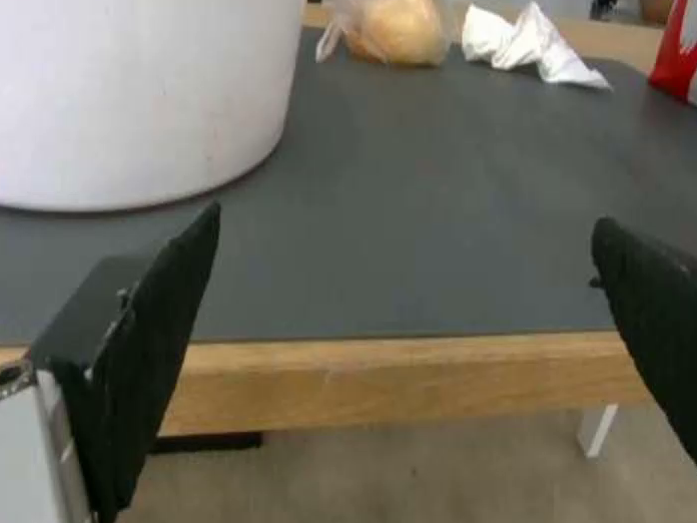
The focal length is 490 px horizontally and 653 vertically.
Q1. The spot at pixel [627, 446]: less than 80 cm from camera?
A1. no

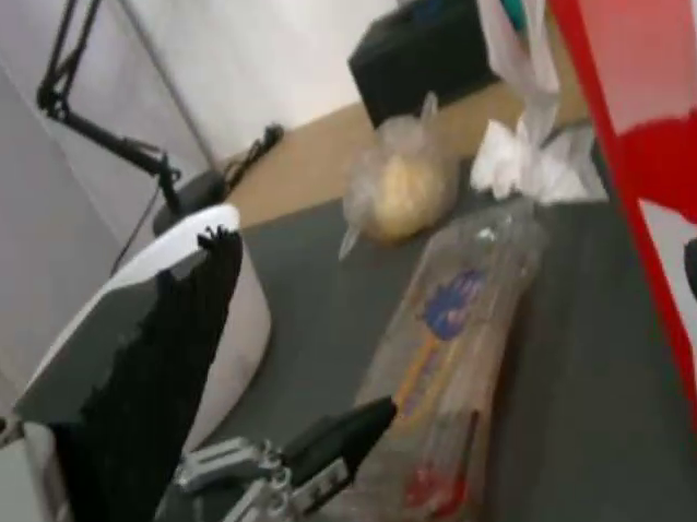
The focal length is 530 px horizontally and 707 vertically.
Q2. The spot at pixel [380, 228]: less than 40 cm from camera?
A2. no

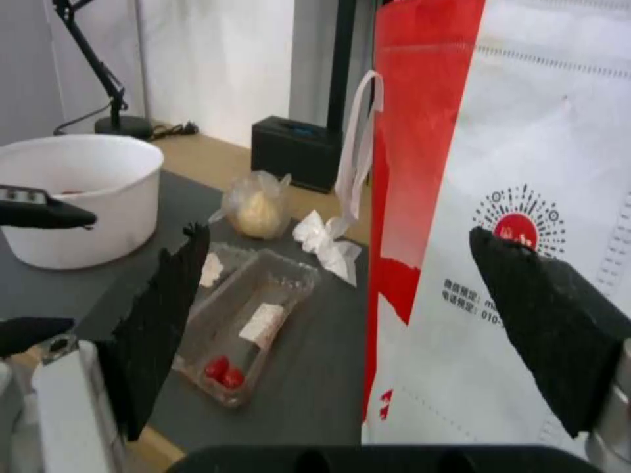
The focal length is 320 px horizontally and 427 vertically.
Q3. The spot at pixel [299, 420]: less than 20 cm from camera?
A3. no

